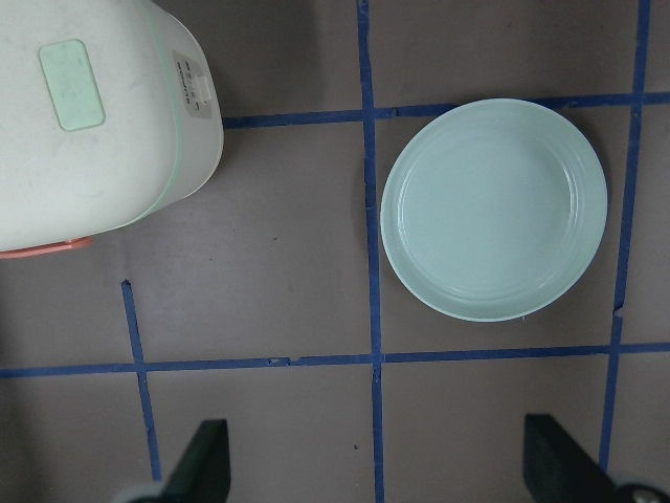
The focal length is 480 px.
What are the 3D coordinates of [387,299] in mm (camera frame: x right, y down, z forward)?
(46, 50, 475)

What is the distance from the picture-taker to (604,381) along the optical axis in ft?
1.604

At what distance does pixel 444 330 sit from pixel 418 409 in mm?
91

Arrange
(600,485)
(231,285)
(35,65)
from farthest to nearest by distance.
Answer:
(231,285) → (35,65) → (600,485)

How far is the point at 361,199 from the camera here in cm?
45.2

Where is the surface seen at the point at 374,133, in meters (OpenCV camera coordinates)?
(0.030, -0.104, 0.437)

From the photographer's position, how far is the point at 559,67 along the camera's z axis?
0.418 m

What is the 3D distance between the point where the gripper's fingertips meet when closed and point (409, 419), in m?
0.372

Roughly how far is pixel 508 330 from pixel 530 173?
0.155 meters

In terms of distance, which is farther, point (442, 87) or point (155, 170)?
point (442, 87)

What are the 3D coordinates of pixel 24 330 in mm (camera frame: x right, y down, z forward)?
(-327, 85, 498)

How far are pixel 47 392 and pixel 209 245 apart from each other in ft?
0.814

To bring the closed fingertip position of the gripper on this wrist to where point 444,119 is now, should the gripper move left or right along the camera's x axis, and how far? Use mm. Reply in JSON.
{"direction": "right", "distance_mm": 77}

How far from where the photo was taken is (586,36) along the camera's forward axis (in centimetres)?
41.0

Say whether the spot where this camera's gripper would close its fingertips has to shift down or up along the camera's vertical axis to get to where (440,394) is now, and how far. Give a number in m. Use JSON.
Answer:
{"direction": "down", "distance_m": 0.091}

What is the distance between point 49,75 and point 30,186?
61 millimetres

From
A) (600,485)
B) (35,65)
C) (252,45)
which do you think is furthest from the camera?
(252,45)

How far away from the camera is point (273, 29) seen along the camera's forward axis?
16.46 inches

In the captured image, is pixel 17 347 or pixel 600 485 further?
pixel 17 347

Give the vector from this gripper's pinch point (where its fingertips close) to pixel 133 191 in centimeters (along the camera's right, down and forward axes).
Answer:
(-13.1, -9.3, 11.9)

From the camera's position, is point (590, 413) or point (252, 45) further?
point (590, 413)

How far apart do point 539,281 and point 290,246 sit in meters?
0.237

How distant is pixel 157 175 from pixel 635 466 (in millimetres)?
553

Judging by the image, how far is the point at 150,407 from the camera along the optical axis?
514 mm

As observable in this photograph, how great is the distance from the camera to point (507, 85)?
1.387 feet

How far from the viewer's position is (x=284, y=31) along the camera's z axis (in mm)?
418

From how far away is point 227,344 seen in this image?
49.3cm
